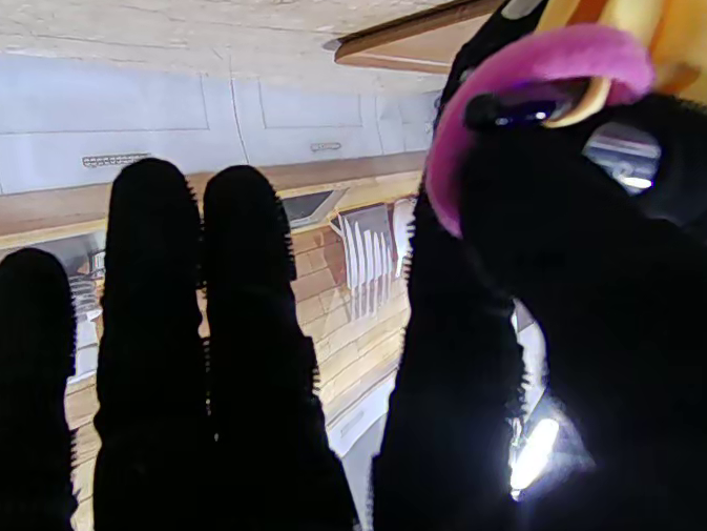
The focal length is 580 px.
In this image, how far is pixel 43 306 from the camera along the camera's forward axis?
0.10m

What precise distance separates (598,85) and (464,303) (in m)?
0.05

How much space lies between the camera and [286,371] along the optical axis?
3.97 inches

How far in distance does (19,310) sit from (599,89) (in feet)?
0.37

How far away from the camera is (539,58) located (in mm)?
100

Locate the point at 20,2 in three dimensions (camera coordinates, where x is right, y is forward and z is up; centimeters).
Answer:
(-19.7, 30.3, 15.6)

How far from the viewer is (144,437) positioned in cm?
8.9

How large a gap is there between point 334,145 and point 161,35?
0.46 meters

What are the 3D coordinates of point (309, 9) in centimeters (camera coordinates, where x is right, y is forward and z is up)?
(-3.2, 39.9, 18.3)

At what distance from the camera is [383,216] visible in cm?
94.7

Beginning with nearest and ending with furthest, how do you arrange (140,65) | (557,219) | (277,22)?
1. (557,219)
2. (277,22)
3. (140,65)

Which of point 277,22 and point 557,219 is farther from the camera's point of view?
point 277,22

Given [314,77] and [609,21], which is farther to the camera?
[314,77]

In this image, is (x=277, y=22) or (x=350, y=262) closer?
(x=277, y=22)

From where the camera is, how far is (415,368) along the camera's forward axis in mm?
117

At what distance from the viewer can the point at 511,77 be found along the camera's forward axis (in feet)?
0.33

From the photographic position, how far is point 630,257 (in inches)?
2.77

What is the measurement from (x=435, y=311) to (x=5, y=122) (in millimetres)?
446

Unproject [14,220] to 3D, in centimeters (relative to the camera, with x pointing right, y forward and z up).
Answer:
(-27.4, 42.6, 3.6)

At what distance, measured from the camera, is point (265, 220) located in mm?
107

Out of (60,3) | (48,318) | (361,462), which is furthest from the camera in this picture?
(361,462)

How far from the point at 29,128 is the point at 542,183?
1.565 feet

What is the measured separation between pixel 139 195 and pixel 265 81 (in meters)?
0.62
